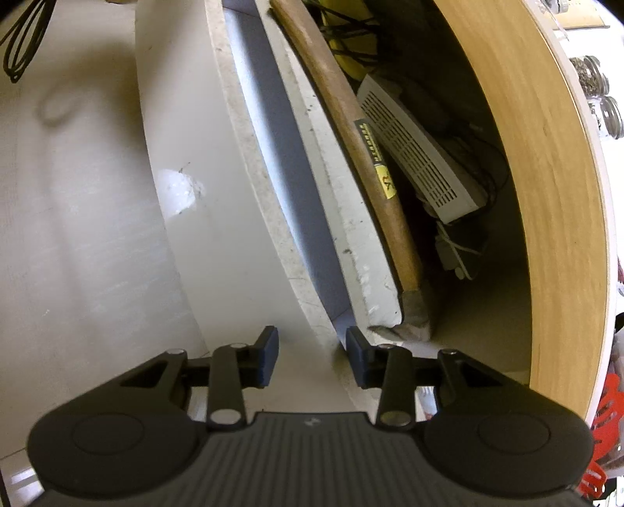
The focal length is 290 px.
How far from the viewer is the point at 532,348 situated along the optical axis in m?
0.12

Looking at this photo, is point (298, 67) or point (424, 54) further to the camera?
point (424, 54)

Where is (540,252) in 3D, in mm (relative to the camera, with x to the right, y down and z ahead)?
(115, -6, 112)

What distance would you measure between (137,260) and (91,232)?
0.195 feet

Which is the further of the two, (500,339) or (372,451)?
(500,339)

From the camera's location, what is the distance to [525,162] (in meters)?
0.10

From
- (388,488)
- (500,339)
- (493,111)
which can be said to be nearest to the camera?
(388,488)

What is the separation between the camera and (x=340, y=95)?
0.617ft

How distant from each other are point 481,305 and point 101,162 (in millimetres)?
414

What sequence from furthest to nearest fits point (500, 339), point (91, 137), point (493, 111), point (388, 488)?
point (91, 137), point (500, 339), point (493, 111), point (388, 488)

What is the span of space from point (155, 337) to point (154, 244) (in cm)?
9.8

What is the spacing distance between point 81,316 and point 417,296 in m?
0.31

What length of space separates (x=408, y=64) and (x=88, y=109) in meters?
0.34

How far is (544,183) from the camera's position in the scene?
101 mm

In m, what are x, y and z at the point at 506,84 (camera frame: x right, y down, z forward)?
(0.094, -0.087, 0.096)

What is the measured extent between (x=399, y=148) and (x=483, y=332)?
17.1 cm

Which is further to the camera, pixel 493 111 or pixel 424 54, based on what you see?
pixel 424 54

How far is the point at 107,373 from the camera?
216 millimetres

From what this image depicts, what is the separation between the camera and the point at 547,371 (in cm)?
11.9

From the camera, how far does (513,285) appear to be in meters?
0.25

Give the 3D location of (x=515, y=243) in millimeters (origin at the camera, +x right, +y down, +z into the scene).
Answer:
(259, -27, 302)

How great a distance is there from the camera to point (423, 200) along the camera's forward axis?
23.3 cm

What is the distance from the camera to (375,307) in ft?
0.71
